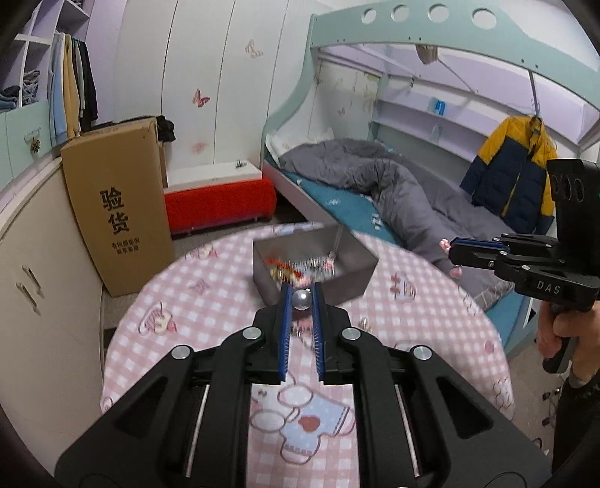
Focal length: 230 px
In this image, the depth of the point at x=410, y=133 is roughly 171 centimeters.
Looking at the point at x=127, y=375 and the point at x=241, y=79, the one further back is the point at x=241, y=79.
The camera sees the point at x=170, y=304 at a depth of 26 centimeters.
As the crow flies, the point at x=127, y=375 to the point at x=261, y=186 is 142 centimeters.
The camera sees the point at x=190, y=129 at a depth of 135 centimeters.
